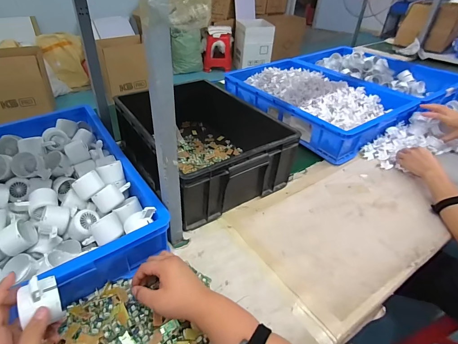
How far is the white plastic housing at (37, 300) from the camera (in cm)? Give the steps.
Endpoints: (42, 278), (52, 322)
True span ≈ 5.9 cm
Span in the image = √((52 - 42)² + (322 - 278)²) = 45 px
Focal length ≈ 280 px
Depth = focal length × true span / span in the image = 280 × 5.9 / 45 = 36.7 cm
